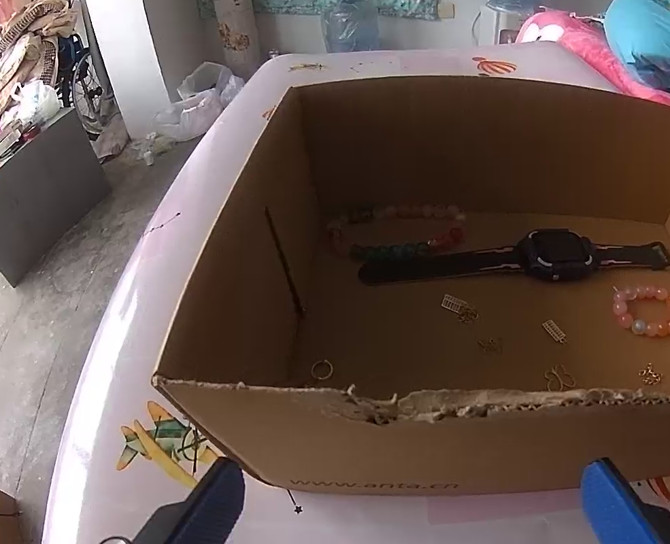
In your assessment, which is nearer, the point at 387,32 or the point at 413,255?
the point at 413,255

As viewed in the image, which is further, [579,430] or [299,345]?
[299,345]

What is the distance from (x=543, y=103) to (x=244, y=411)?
0.250m

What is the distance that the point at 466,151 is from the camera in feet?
0.886

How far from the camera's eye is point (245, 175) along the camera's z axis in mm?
182

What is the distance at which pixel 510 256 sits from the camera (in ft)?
0.849

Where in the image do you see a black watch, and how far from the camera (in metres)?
(543, 255), 0.245 metres

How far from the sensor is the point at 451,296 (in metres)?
0.251

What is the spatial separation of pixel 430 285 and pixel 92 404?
0.239 metres

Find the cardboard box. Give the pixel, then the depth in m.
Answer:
(543, 449), 0.114 m

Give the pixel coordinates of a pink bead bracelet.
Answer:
(650, 312)

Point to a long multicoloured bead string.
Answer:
(400, 229)

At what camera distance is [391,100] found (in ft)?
0.835

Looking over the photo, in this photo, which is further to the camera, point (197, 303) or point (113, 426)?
point (113, 426)

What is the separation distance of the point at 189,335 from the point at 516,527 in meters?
0.162

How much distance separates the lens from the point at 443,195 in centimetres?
29.8

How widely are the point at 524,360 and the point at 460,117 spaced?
0.527 ft

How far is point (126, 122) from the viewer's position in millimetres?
1738

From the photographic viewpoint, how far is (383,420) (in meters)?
0.106

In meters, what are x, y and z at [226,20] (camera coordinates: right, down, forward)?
(-0.566, -1.231, 1.714)

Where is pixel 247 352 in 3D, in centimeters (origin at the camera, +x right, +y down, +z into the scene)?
(-3.8, 3.4, 17.6)
